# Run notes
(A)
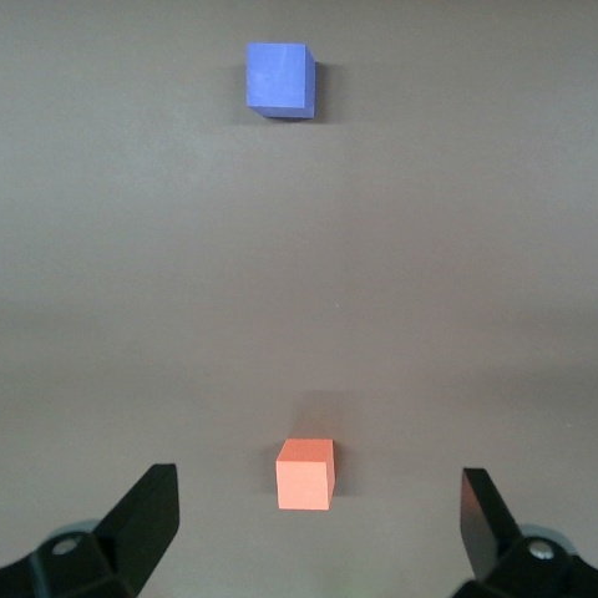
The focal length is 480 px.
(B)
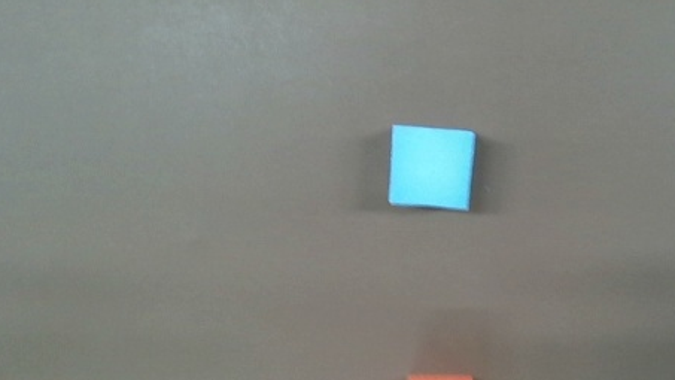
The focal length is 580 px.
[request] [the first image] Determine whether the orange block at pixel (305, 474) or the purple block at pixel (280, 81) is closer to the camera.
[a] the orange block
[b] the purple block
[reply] [b]
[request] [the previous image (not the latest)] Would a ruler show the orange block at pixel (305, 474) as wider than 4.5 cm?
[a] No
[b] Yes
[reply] [b]
